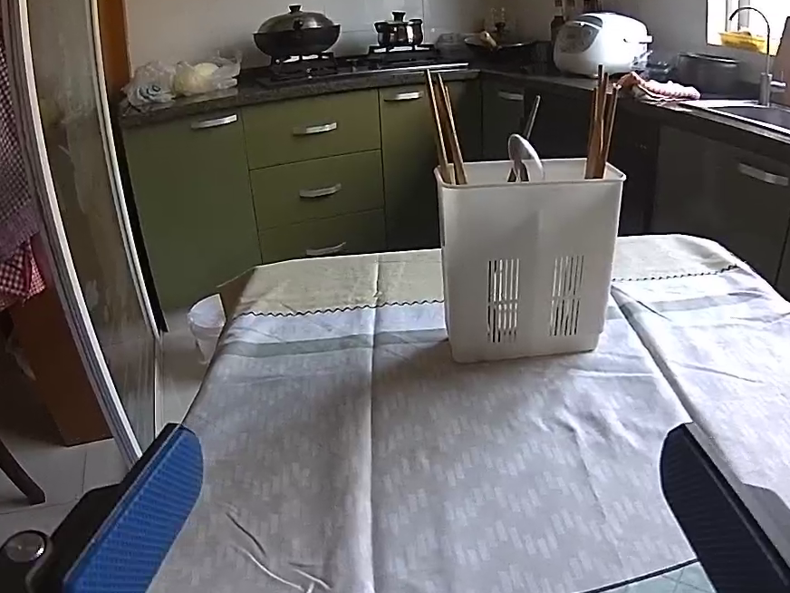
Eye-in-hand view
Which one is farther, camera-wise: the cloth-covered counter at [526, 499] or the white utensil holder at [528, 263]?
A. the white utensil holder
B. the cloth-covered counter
A
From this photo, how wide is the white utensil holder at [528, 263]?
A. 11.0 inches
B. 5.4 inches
B
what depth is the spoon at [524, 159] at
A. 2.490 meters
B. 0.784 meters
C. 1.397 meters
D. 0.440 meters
D
